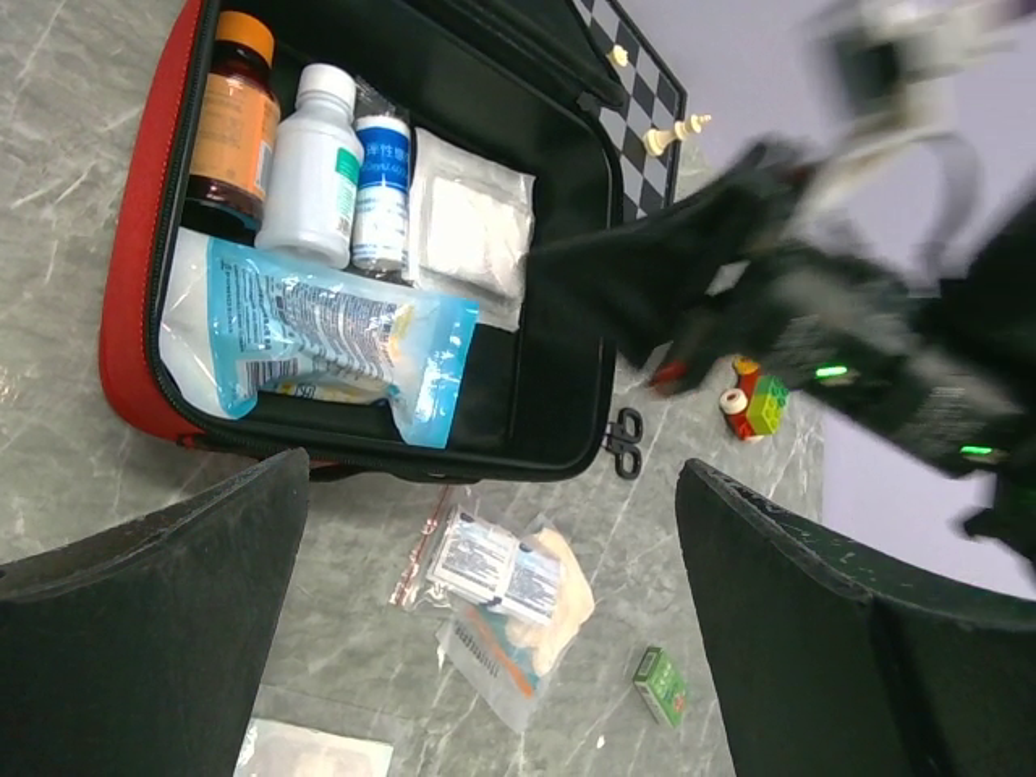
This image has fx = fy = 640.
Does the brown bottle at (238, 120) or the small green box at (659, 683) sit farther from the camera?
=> The small green box, by depth.
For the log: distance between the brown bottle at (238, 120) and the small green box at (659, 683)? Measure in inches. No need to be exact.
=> ~20in
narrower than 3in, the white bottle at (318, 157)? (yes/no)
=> yes
